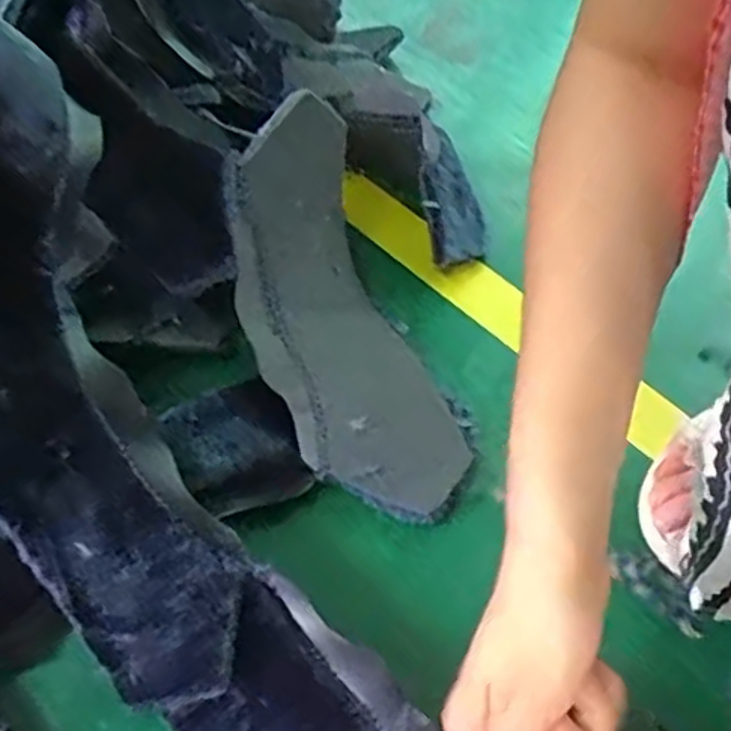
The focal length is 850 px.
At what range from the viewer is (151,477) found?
1.595ft

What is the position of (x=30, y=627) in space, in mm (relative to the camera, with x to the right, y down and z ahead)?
(-188, 148, 480)

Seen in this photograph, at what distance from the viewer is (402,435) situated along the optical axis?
543mm

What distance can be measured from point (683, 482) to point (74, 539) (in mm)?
351

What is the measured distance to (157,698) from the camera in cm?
44.3

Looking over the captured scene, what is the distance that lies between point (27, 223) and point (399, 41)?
1.512ft

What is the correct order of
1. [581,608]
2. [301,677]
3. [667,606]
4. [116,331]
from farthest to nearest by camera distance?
1. [116,331]
2. [667,606]
3. [301,677]
4. [581,608]

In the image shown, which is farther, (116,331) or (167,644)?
(116,331)

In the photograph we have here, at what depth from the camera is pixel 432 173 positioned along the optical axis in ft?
2.014

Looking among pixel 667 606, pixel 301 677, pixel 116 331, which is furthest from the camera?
pixel 116 331

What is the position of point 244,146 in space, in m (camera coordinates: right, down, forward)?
(-0.080, -0.146, 0.576)

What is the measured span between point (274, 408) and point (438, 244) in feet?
0.581

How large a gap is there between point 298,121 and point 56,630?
353mm

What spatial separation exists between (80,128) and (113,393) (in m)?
0.172

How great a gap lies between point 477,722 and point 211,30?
0.560 metres

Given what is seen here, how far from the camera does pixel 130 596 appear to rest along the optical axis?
45.5cm

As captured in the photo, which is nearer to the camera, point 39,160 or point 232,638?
point 232,638

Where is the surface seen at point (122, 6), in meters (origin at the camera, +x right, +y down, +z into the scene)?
(-0.165, -0.243, 0.593)

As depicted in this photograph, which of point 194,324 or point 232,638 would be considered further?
point 194,324

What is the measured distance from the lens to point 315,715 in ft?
1.399

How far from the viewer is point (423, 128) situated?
63.2cm

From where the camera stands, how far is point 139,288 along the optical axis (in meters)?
0.570

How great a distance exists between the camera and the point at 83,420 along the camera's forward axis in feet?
1.581
